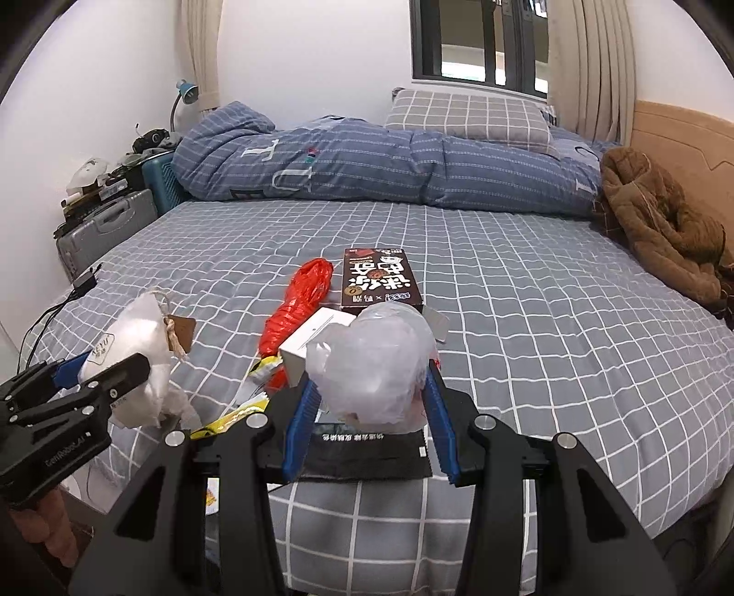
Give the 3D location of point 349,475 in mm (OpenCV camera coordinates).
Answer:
(-18, 135, 185)

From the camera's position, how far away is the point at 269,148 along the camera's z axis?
0.809 meters

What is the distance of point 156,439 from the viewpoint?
19.6 centimetres

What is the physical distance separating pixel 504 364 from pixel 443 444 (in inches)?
9.97

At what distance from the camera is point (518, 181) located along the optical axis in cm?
70.2

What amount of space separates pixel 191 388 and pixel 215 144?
1.008 m

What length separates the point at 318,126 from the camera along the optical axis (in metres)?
0.802

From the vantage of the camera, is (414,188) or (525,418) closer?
(525,418)

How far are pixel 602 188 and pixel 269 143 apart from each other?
1161 millimetres

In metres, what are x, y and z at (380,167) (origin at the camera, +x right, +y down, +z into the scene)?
(0.020, -0.372, 0.741)

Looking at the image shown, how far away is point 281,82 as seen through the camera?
989 millimetres

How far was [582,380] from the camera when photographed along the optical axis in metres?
0.259

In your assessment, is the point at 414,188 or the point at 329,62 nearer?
the point at 414,188

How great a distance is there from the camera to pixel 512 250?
1.806ft

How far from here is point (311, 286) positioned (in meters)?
0.328

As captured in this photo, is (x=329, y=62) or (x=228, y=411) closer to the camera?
(x=228, y=411)

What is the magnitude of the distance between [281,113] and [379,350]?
1394 millimetres
